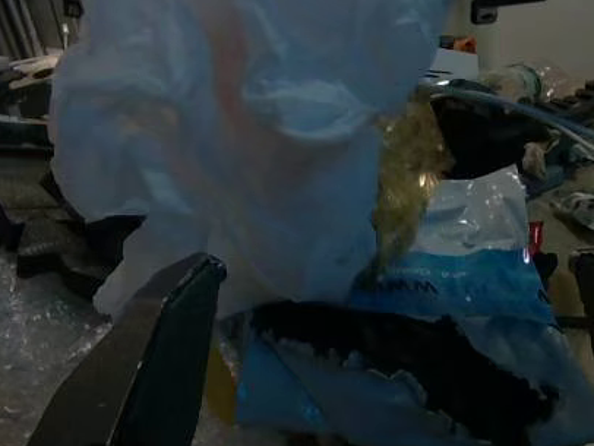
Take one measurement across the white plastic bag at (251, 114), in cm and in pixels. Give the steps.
Physical size ≈ 12.2 cm
Endpoints: (58, 69), (378, 145)
Apparent size = √((378 − 58)² + (145 − 69)²) = 329 px
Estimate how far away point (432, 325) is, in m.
0.28
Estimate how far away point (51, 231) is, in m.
0.34
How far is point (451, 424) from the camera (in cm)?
25.8
